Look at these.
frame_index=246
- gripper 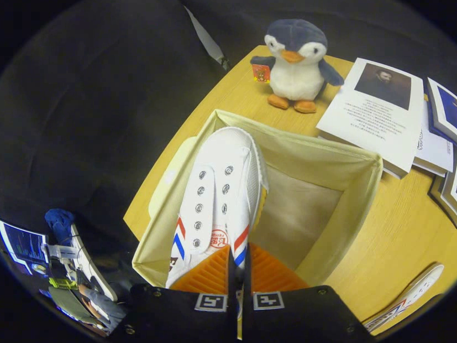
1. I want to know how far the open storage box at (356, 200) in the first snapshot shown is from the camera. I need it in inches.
Around 6.1 in.
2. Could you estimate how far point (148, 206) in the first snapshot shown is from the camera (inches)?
17.7 in or so.
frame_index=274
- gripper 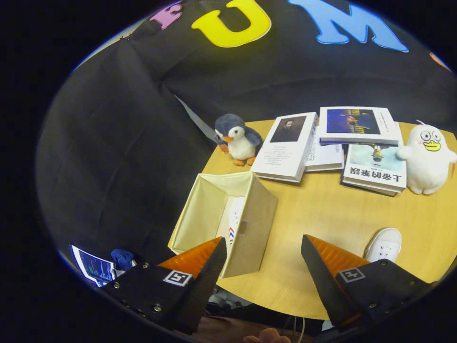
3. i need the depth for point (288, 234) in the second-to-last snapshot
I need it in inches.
About 11.2 in from the camera.
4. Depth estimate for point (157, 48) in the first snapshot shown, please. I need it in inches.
Roughly 20.2 in.
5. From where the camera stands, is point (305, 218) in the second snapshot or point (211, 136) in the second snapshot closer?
Point (305, 218) in the second snapshot is nearer.
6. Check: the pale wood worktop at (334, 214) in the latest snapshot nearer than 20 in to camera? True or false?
true
